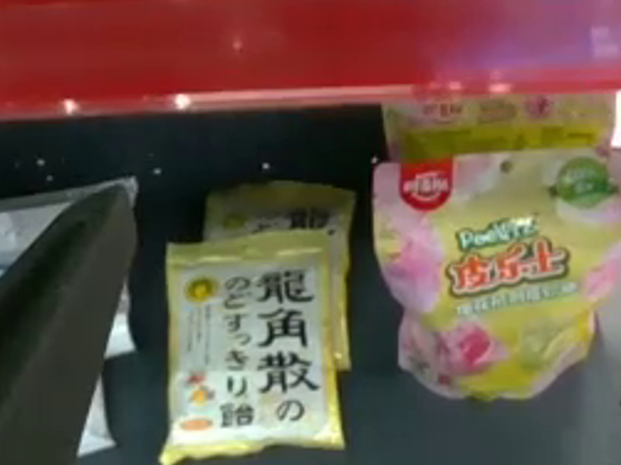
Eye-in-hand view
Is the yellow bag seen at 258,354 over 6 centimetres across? Yes.
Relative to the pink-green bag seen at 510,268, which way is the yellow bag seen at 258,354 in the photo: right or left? Left.
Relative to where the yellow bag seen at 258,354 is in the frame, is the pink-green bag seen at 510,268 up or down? Up.
